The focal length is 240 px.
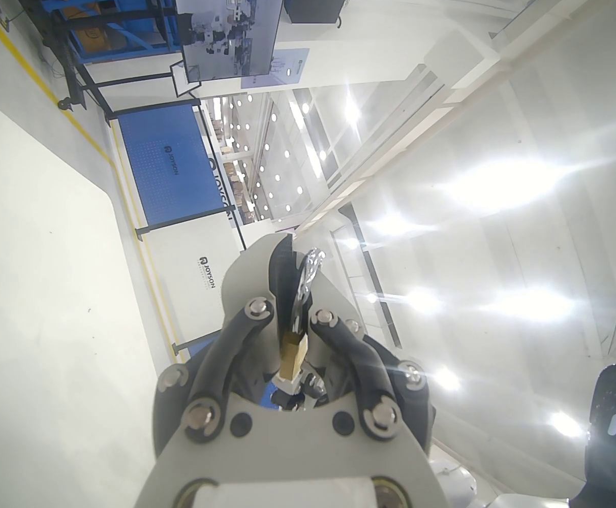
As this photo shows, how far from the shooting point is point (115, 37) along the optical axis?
6.589 feet

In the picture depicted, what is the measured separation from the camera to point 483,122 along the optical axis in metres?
5.36

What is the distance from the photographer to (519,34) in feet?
12.21

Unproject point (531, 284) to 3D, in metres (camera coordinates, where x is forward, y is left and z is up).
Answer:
(5.216, -4.939, -0.665)

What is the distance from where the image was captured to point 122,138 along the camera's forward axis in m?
2.79

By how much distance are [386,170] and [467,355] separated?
555.1 cm

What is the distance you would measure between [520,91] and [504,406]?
7.11 meters

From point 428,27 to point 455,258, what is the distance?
4.83 meters

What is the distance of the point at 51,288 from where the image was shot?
29.5 cm

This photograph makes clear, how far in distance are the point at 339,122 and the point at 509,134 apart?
157.59 inches

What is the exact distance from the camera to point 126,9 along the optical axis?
1621 millimetres

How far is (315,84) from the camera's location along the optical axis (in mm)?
3852

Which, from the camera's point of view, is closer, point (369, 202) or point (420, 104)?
point (420, 104)

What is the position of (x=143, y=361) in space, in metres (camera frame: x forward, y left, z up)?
(0.517, 0.370, -0.242)

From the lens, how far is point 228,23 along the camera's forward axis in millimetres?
1823

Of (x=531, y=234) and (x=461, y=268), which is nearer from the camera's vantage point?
(x=531, y=234)

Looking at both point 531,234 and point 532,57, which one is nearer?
point 532,57
